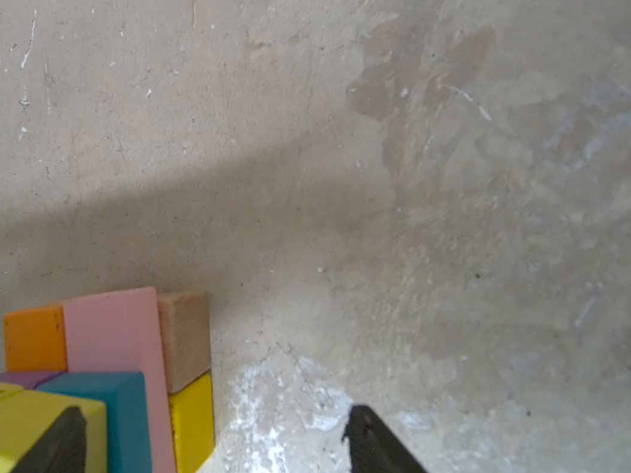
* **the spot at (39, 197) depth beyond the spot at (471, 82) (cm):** 2.8
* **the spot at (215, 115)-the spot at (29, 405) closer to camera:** spot at (29, 405)
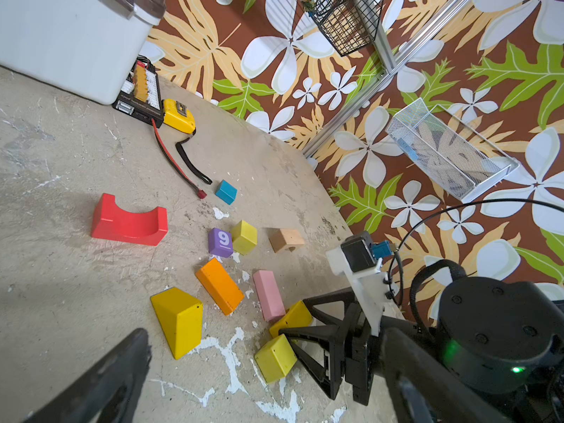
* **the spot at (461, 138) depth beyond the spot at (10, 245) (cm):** 53.2
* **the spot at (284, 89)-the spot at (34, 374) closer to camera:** spot at (34, 374)
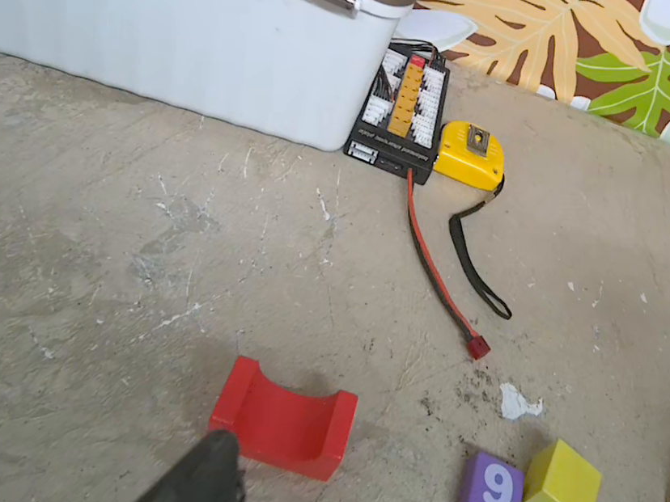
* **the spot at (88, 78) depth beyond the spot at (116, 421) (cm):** 10.4
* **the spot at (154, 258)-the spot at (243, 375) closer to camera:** spot at (243, 375)
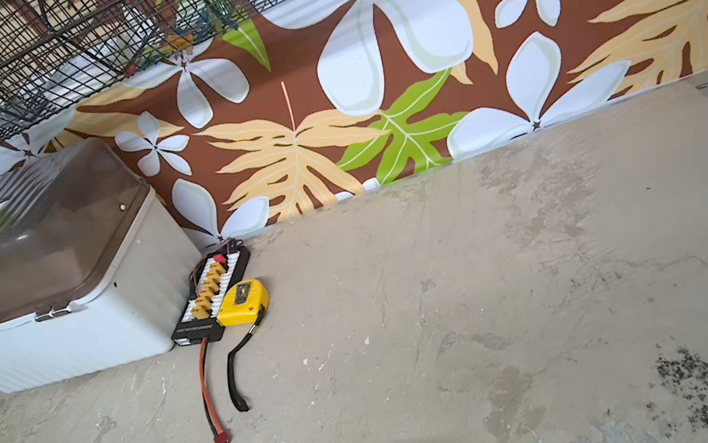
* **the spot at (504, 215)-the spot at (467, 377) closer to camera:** spot at (467, 377)
